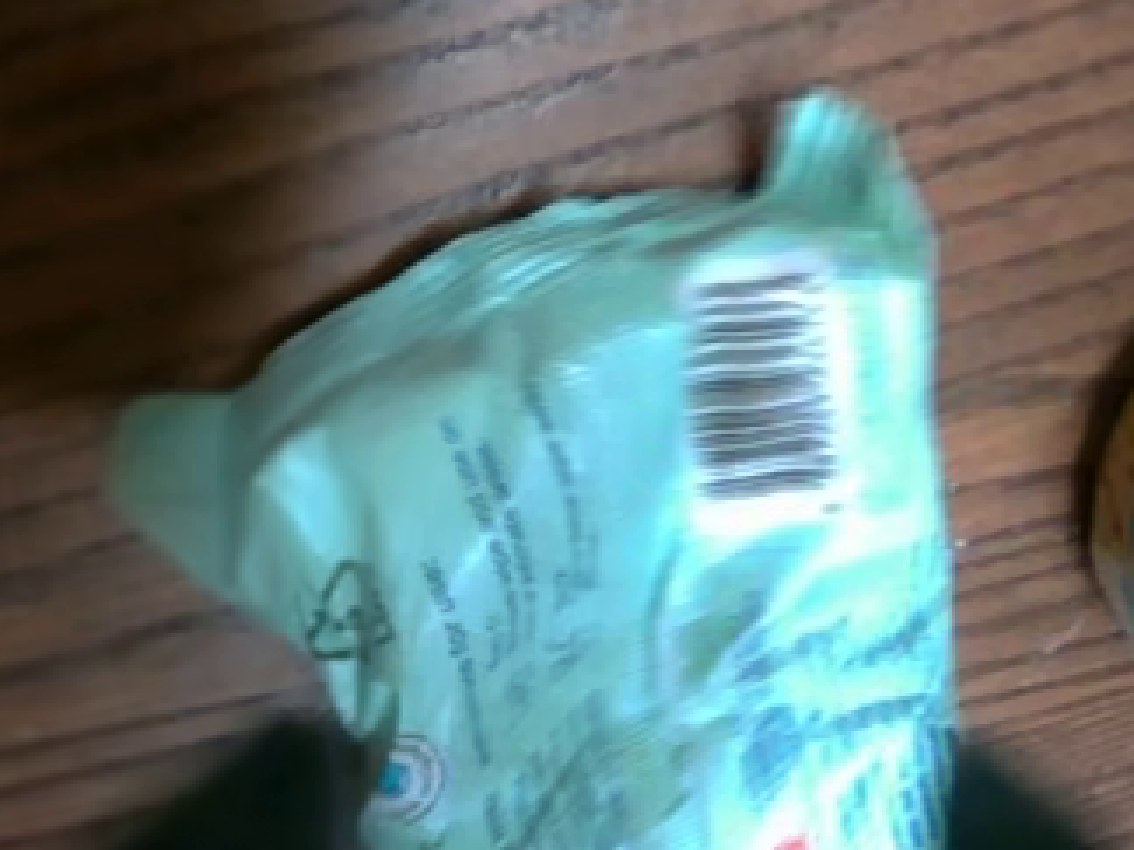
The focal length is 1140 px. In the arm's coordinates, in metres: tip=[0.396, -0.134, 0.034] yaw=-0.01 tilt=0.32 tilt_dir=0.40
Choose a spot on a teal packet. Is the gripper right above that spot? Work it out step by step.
Teal packet: at (565, 487)
Going straight down, the gripper lands at: (616, 772)
Error right in the image ≈ -0.003 m
Error up in the image ≈ 0.024 m
Image right, in the arm's axes = (cos(yaw), sin(yaw)) = (cos(-0.01), sin(-0.01)) = (1.000, -0.010)
Image up, in the arm's axes = (-sin(yaw), cos(yaw)) = (0.010, 1.000)
Move = error right · image right + error up · image up = -0.003 · (1.000, -0.010) + 0.024 · (0.010, 1.000) = (-0.003, 0.024) m
New position = tip + move = (0.396, -0.134) + (-0.003, 0.024) = (0.393, -0.110) m
Length of the move = √((-0.003)² + 0.024²) = 0.024 m
Lined up (within 0.02 m)? 0.024 ≥ 0.02, so no
